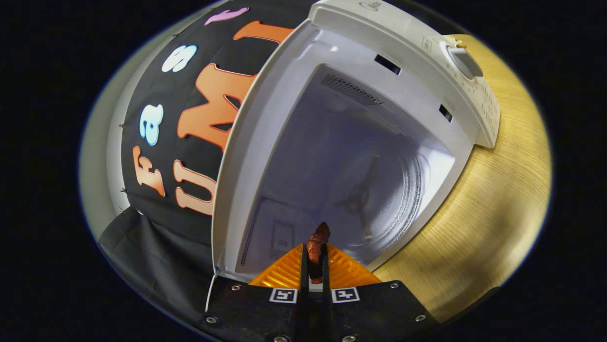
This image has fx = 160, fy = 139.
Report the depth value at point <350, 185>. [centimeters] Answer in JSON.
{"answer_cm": 30.0}
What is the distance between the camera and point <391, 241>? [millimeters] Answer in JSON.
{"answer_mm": 170}
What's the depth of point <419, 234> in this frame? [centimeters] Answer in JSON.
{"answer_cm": 15.9}
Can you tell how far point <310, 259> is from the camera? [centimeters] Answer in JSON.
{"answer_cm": 10.5}
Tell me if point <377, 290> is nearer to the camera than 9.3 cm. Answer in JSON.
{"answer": true}
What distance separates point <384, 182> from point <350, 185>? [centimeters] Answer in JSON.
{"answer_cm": 8.2}
